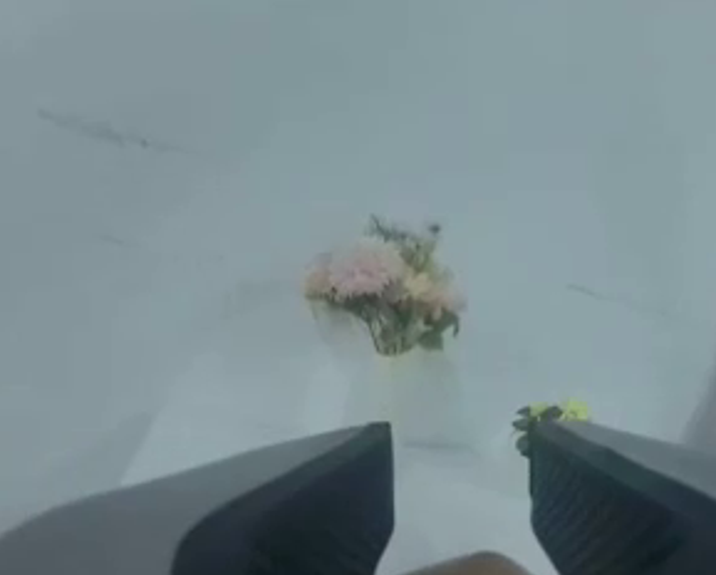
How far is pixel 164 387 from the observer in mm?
476

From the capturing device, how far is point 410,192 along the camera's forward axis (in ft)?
1.558

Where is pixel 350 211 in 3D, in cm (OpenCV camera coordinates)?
(-1.1, -9.5, 46.9)

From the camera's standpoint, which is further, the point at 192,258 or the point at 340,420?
the point at 340,420

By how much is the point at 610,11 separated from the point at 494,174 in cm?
42.7

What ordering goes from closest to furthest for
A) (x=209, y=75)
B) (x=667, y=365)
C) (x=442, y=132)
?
(x=209, y=75)
(x=442, y=132)
(x=667, y=365)

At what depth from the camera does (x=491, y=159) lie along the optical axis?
484mm

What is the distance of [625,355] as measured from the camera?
0.605 meters

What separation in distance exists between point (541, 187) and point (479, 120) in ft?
0.475

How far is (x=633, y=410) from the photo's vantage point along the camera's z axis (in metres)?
0.641

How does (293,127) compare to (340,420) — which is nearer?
(293,127)

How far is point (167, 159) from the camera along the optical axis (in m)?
0.425

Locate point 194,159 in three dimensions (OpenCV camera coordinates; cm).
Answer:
(-19.8, -14.5, 43.0)

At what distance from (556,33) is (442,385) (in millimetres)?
596

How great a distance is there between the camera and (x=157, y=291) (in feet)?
1.489

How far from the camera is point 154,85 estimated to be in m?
0.404

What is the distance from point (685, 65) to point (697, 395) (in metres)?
0.842

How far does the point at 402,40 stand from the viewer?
43.3 cm

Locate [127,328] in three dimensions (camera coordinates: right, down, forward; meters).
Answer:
(-0.288, 0.053, 0.456)

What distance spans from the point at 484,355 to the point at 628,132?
485 millimetres

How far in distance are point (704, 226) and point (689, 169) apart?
0.149 meters

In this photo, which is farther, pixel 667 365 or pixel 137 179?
pixel 667 365

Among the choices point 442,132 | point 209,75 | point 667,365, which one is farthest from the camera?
point 667,365
